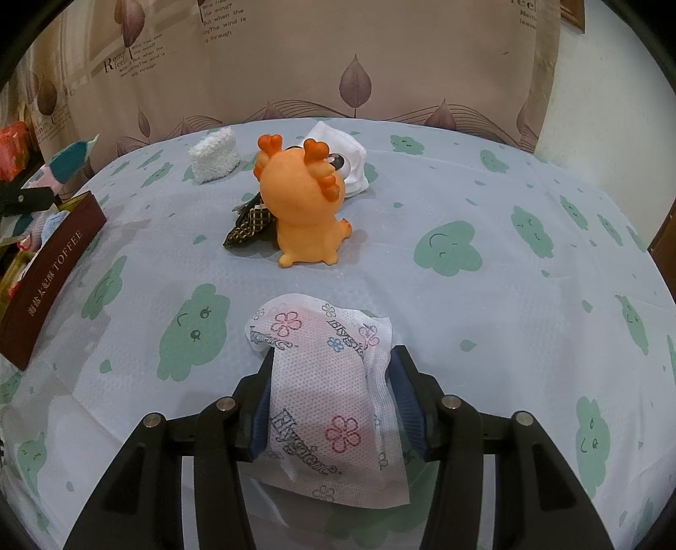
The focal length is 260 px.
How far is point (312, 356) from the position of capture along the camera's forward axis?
3.92 inches

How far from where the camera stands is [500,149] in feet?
1.007

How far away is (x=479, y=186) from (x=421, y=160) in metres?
0.074

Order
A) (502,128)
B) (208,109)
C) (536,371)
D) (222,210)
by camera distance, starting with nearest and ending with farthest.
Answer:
(536,371), (222,210), (502,128), (208,109)

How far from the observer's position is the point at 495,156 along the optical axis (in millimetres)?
289

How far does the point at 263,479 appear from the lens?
0.259 feet

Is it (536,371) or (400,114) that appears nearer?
(536,371)

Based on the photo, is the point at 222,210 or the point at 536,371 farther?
the point at 222,210

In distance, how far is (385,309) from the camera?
142 mm

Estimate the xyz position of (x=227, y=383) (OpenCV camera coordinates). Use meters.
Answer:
(-0.055, 0.049, 0.116)

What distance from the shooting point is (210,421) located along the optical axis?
66 mm

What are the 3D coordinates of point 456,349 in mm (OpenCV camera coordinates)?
(64, 33, 124)

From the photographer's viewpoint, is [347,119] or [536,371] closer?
[536,371]

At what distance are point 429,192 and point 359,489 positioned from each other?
0.760ft

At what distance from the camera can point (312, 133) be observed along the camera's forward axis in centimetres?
21.4

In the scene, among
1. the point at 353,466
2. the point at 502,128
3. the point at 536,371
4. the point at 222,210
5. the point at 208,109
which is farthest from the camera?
the point at 208,109

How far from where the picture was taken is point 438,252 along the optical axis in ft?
0.557

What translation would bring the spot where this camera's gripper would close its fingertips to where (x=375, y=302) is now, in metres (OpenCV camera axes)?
(0.021, -0.028, 0.016)

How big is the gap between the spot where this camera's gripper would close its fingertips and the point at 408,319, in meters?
0.044

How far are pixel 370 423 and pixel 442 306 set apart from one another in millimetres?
82

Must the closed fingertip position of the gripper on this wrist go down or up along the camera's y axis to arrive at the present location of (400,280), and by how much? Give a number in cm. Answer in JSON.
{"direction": "up", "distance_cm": 4.1}

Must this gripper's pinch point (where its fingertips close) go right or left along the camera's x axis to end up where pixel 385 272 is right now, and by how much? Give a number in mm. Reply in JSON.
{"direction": "right", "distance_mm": 29}

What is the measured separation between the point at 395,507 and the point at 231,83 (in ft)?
1.829

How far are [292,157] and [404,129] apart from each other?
302 millimetres

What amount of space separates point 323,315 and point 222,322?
65 millimetres

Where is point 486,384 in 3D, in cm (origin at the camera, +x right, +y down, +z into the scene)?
(7.6, 5.0, 11.0)

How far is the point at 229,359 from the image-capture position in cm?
12.5
